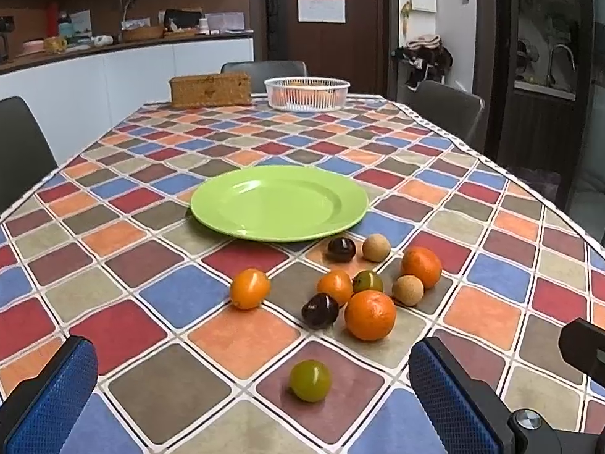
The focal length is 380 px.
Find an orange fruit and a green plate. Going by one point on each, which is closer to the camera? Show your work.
Orange fruit: pixel (368, 314), depth ≈ 26.6 cm
Green plate: pixel (258, 203), depth ≈ 49.3 cm
Comparison: 26.6 < 49.3
Closer: orange fruit
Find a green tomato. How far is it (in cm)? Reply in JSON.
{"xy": [310, 382], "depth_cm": 22.4}
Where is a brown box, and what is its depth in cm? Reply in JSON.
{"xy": [204, 89], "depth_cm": 112.3}
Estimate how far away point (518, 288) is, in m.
0.317
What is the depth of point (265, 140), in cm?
77.8
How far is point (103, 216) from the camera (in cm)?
48.9
